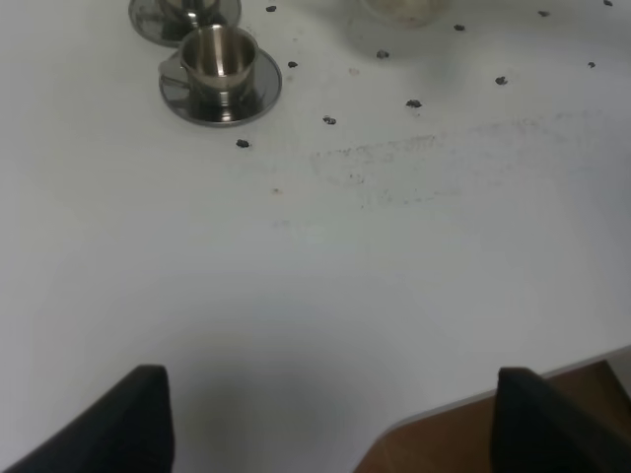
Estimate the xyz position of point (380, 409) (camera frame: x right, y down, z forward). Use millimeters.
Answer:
(34, 97, 345)

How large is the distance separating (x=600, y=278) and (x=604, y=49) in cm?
23.7

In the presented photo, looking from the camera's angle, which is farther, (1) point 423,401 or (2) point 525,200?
(2) point 525,200

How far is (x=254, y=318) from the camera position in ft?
1.21

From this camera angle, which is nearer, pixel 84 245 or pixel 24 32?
pixel 84 245

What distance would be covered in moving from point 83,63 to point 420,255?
307 mm

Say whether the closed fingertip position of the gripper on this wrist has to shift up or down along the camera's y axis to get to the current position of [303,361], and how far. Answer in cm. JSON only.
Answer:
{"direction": "down", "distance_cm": 4.2}

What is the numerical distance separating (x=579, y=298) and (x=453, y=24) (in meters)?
0.27

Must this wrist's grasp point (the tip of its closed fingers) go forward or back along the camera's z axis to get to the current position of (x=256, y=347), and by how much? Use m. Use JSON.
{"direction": "forward", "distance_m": 0.236}

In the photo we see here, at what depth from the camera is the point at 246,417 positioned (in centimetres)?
33.8

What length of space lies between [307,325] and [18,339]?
16.9 centimetres

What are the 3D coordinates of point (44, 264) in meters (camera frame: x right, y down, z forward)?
(-0.174, 0.015, 0.381)

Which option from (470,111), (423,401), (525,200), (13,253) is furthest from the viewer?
(470,111)

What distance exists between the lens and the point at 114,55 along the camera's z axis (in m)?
0.49

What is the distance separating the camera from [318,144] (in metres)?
0.45

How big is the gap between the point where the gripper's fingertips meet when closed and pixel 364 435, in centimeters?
22.8

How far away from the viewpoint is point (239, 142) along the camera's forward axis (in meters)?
0.45

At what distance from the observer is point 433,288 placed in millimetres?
389

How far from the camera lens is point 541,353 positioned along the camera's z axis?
37.0 centimetres

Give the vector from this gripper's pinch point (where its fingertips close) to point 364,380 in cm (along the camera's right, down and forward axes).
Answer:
(2.2, 5.3, 23.0)

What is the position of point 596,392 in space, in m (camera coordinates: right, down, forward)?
(0.169, 0.093, 0.369)

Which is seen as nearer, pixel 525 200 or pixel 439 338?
pixel 439 338

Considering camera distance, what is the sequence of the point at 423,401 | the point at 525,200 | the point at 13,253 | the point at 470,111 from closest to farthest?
the point at 423,401
the point at 13,253
the point at 525,200
the point at 470,111

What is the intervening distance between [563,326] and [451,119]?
0.18 metres

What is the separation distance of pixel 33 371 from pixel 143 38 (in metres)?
0.29

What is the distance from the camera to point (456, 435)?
0.35 m

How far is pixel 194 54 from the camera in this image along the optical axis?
45.2 cm
